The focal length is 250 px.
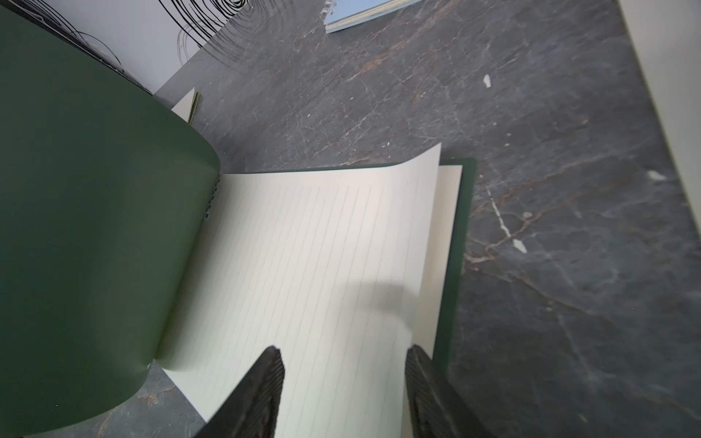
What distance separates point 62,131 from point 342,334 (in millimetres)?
186

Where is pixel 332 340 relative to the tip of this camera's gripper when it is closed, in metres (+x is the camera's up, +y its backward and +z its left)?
(-0.014, -0.043, 0.006)

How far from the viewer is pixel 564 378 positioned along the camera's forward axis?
0.280 ft

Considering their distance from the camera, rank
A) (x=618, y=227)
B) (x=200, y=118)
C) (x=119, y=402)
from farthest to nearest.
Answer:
(x=200, y=118)
(x=119, y=402)
(x=618, y=227)

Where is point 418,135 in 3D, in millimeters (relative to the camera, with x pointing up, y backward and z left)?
(48, -152, -47)

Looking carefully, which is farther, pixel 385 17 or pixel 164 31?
pixel 164 31

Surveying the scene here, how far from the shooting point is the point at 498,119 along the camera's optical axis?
12.8 cm

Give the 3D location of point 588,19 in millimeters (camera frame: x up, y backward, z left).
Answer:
(90, -119, -120)

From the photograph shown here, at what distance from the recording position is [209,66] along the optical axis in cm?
46.6

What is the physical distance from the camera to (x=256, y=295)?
18.3cm

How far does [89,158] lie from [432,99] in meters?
0.211

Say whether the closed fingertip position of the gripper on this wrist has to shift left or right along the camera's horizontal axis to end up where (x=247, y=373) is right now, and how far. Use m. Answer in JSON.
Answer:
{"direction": "left", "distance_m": 0.031}

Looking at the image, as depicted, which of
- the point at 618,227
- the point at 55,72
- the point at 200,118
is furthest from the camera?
the point at 200,118

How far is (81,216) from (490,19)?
0.272m

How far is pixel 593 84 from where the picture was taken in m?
0.109

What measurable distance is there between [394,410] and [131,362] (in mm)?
201

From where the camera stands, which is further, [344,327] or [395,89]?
[395,89]

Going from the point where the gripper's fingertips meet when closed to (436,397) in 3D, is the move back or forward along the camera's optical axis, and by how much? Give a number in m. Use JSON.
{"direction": "back", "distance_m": 0.028}

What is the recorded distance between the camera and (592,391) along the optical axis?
0.266ft

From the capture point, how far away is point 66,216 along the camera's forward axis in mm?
140

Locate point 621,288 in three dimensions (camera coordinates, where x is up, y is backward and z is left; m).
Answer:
(-0.023, -0.085, -0.097)

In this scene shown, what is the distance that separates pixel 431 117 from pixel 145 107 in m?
0.187

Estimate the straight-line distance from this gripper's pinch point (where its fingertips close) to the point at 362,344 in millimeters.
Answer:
36

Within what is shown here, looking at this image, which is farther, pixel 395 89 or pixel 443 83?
pixel 395 89

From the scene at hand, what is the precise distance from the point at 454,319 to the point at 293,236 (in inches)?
4.61

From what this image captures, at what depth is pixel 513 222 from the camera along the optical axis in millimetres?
109

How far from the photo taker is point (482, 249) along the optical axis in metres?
0.113
